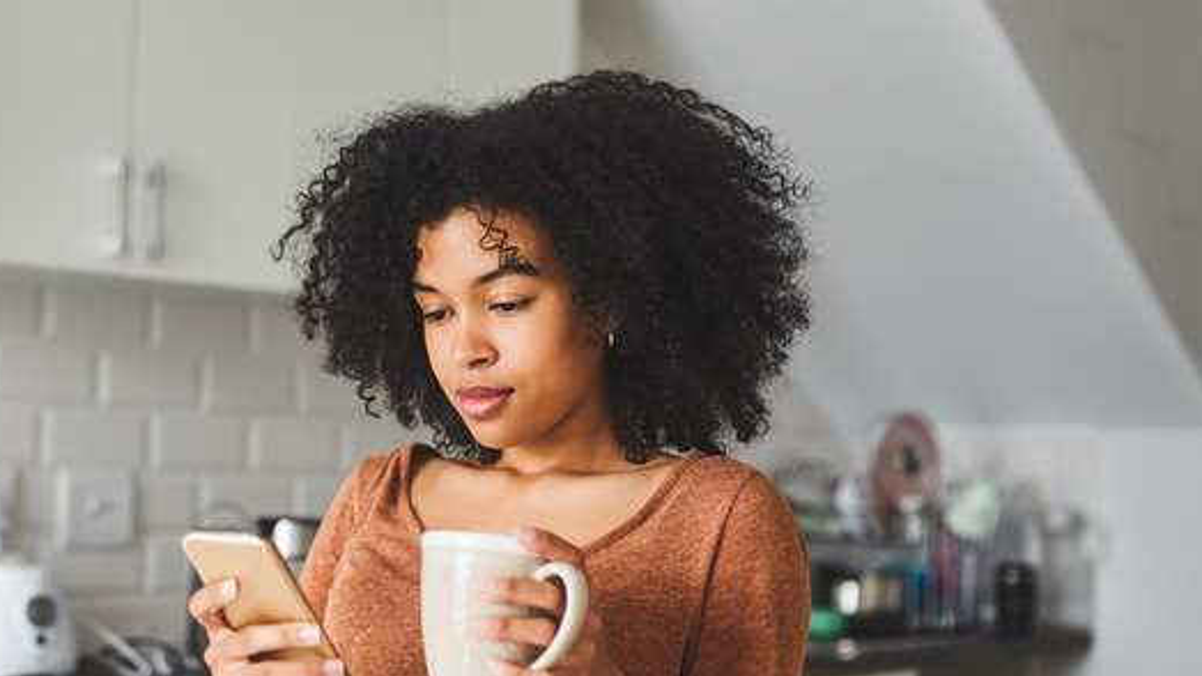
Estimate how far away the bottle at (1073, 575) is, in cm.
352.7
